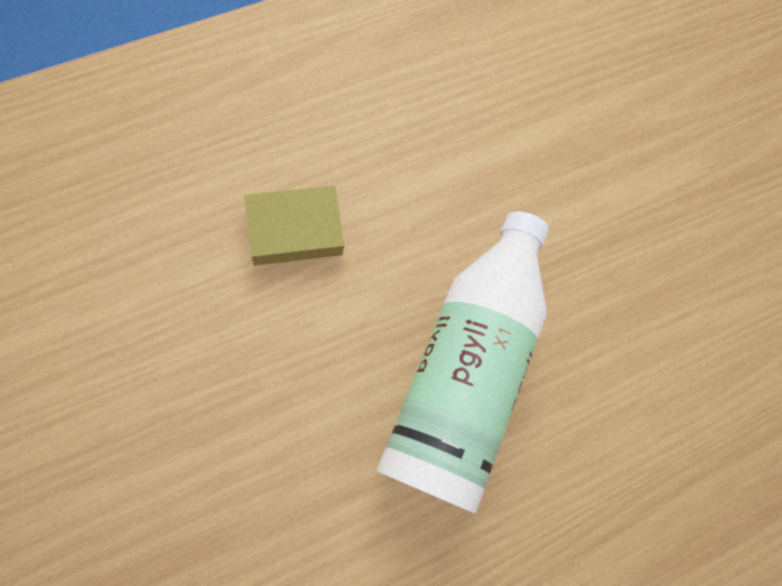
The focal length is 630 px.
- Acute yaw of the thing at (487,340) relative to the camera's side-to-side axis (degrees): 67
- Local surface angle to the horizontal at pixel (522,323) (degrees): 26
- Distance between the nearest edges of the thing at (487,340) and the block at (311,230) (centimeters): 8
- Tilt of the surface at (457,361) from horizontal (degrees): 28
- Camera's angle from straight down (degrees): 15
